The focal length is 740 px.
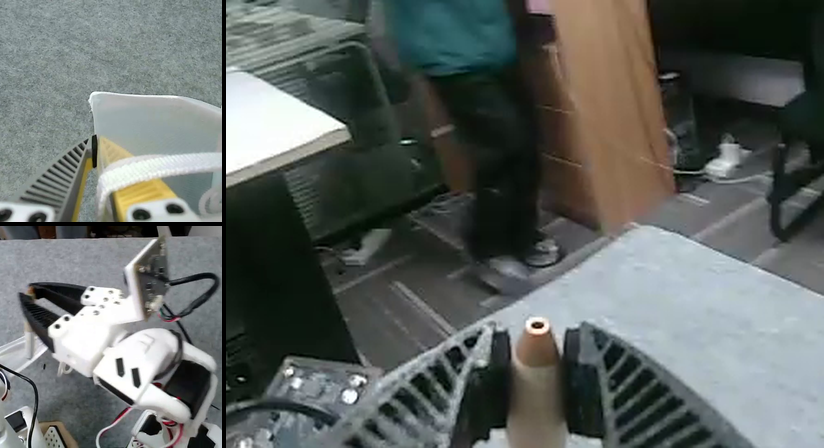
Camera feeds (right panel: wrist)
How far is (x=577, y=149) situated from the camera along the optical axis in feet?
6.339

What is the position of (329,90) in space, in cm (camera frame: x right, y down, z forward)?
(-58.5, -40.3, 230.3)

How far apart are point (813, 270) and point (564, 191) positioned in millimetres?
741

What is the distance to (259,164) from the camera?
1.199m

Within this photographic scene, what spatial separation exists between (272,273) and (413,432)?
139.8 centimetres

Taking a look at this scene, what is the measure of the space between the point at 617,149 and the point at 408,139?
795 mm

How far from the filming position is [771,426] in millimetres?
497

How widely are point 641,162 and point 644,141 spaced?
6.1 cm

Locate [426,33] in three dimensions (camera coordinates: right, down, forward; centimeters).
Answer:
(-21.0, -41.1, 162.0)

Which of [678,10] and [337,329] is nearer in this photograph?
[337,329]

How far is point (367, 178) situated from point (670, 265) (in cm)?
188.7

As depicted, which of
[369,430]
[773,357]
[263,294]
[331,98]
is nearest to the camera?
[369,430]

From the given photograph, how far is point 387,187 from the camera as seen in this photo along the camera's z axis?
97.91 inches

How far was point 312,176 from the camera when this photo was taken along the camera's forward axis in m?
2.366

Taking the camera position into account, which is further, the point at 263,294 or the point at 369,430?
the point at 263,294

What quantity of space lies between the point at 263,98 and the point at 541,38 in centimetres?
69.4

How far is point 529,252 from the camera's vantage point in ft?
6.368

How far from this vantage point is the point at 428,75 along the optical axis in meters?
1.688

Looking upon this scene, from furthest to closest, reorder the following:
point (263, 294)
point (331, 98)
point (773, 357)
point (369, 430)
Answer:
point (331, 98)
point (263, 294)
point (773, 357)
point (369, 430)

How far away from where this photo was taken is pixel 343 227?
8.050ft

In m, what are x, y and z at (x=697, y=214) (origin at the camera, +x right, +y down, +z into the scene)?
(0.471, -0.025, 1.991)

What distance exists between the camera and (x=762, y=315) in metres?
0.596

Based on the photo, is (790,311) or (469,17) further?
(469,17)
